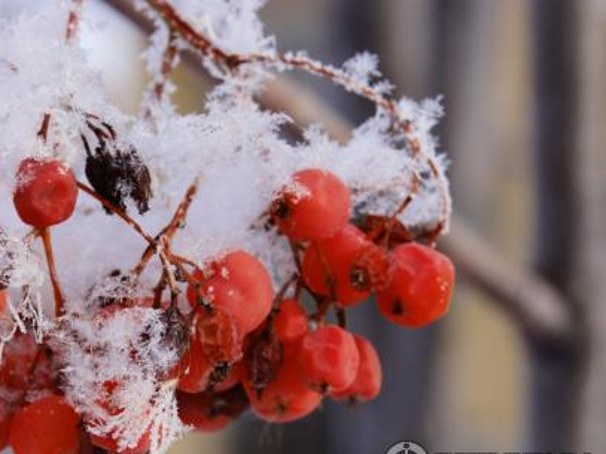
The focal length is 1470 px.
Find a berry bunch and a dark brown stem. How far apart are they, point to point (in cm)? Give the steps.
Berry bunch: at (201, 332), depth ~ 16.7 cm
Dark brown stem: at (170, 228), depth ~ 17.3 cm
Difference across the image ~ 1.2 cm
Depth difference = 17.3 - 16.7 = 0.6 cm
Distance = sqrt(difference across the image**2 + depth difference**2) = sqrt(1.2**2 + 0.6**2) = 1.3 cm
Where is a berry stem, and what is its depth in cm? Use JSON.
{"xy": [52, 273], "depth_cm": 16.9}
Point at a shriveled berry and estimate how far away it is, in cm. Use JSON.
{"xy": [417, 286], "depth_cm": 18.0}
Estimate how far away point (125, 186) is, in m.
0.169
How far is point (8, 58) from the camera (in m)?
0.177
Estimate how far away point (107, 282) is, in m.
0.173
